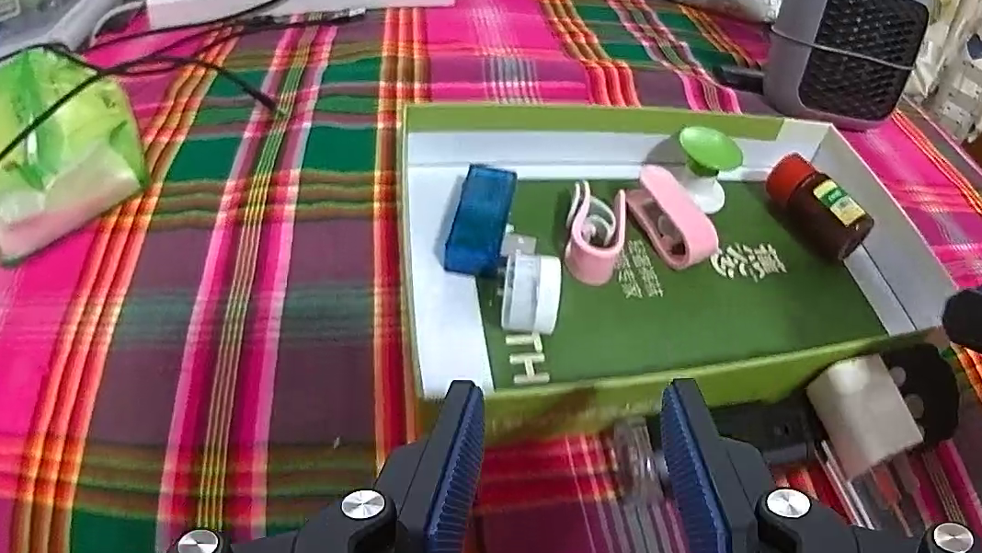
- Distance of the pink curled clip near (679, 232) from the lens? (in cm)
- 23 cm
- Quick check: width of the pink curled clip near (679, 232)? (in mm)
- 26 mm
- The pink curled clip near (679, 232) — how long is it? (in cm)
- 4 cm
